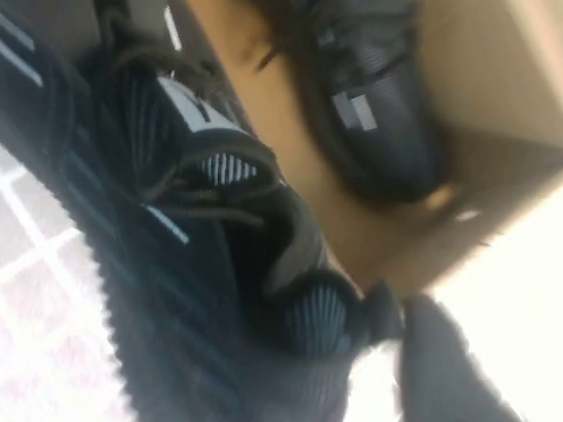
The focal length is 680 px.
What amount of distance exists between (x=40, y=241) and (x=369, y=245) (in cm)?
23.1

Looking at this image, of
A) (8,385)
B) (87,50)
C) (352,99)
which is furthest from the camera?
(352,99)

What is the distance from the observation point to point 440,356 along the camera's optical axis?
98 millimetres

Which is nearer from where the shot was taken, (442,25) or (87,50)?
(87,50)

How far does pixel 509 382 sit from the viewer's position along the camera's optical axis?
0.542 m

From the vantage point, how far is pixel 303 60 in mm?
479

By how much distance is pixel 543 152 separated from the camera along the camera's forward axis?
0.484 meters

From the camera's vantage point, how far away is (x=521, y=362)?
1.808 ft

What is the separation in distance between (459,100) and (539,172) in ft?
0.271

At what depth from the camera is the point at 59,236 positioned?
0.421 metres

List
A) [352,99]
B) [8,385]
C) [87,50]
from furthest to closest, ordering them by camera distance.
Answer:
[352,99]
[8,385]
[87,50]

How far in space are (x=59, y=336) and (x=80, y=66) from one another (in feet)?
0.838

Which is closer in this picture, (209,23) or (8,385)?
(8,385)

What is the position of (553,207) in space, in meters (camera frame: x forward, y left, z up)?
(0.426, -0.166, 0.002)

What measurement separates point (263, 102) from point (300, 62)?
38 mm

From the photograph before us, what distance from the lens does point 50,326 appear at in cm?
41.1

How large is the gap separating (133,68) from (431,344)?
5.40 inches

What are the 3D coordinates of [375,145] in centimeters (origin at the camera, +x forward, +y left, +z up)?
(47.5, -6.5, 4.5)

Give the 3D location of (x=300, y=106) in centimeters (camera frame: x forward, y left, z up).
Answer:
(49.9, -1.4, 7.7)

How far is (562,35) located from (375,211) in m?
0.267

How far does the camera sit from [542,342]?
56.2cm

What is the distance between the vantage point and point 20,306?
405 mm

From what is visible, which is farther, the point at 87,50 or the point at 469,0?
the point at 469,0
